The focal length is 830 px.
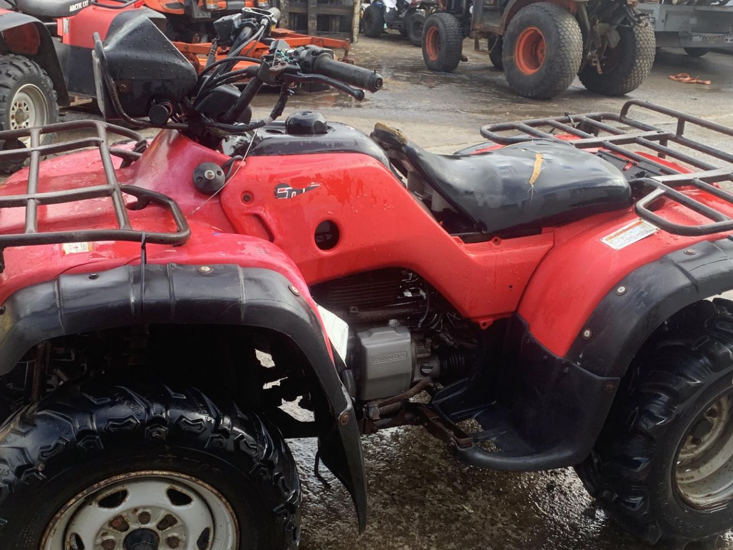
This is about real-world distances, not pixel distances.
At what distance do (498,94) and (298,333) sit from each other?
942cm

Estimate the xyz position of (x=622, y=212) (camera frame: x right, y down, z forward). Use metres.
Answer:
(0.82, -0.20, 2.63)

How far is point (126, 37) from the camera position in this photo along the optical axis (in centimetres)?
217

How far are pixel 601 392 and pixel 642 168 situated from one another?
968 mm

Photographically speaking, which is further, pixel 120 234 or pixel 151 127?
pixel 151 127

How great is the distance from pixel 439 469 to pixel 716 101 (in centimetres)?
987

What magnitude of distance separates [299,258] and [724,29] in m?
12.6

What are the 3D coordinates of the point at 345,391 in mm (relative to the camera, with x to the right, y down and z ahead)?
(-52, 297, 2103)

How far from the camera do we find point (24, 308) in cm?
178

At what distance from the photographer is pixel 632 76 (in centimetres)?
1092

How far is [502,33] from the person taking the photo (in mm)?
11392

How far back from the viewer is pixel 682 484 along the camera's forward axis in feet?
8.71

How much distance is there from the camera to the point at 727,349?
2384 millimetres

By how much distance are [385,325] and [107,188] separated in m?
0.96

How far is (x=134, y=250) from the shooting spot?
6.30 ft

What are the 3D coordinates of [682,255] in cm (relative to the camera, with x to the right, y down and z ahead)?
(91, -5, 237)

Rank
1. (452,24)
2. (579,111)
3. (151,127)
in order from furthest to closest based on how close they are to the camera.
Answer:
1. (452,24)
2. (579,111)
3. (151,127)

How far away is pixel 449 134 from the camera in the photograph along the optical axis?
8.00 metres

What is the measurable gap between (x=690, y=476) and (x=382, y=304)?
1166 millimetres

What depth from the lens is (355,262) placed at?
237cm

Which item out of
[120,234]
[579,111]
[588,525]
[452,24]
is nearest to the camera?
[120,234]

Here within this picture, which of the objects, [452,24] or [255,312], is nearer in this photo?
[255,312]
